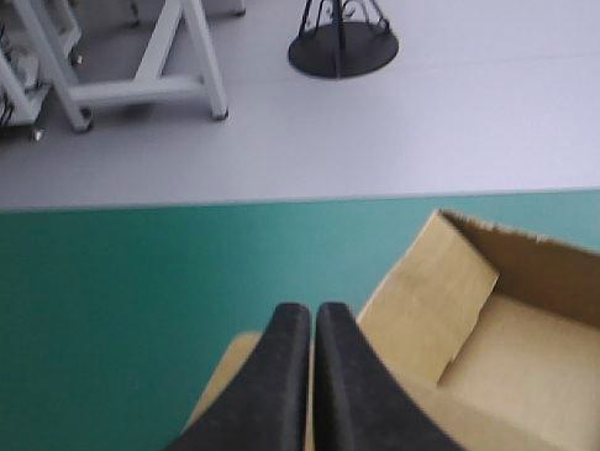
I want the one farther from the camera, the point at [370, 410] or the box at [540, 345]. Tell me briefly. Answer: The box at [540, 345].
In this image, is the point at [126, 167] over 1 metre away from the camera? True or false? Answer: true
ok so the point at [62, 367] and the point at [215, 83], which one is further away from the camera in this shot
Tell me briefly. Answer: Farther: the point at [215, 83]
